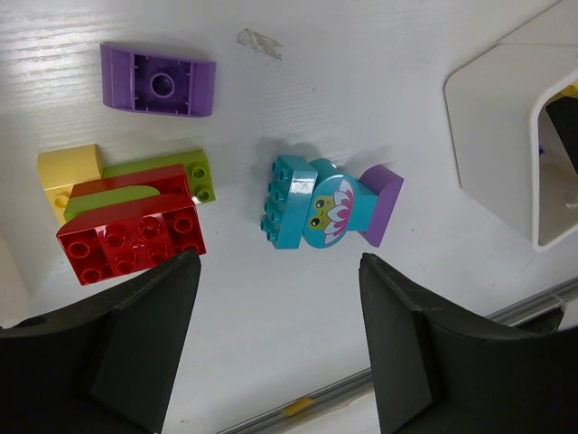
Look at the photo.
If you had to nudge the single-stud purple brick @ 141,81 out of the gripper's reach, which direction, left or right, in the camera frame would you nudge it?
left
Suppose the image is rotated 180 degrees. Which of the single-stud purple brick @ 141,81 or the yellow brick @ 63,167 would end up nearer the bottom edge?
the single-stud purple brick
